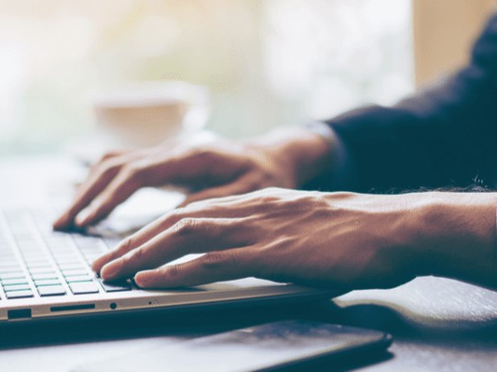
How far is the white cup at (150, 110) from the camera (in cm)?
129.9
